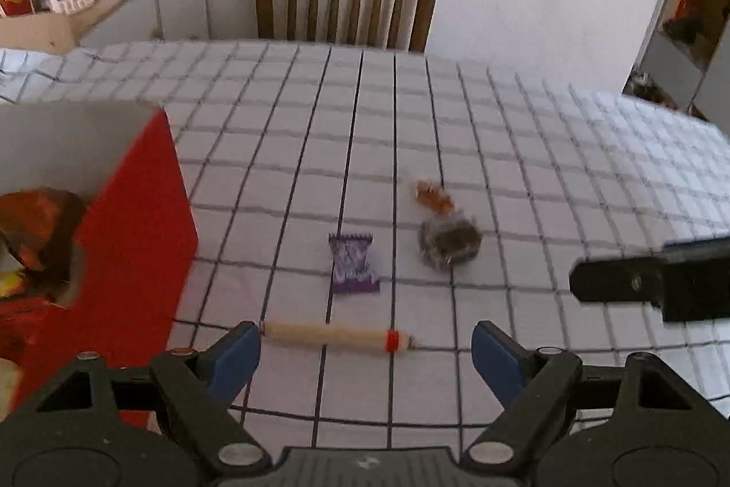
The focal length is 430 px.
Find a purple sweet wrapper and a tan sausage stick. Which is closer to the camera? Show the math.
Purple sweet wrapper: pixel (353, 274), depth ≈ 26.1 cm
Tan sausage stick: pixel (341, 336), depth ≈ 23.4 cm
Comparison: 23.4 < 26.1
Closer to the camera: tan sausage stick
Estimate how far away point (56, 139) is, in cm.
21.3
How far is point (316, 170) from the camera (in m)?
0.333
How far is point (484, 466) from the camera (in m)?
0.056
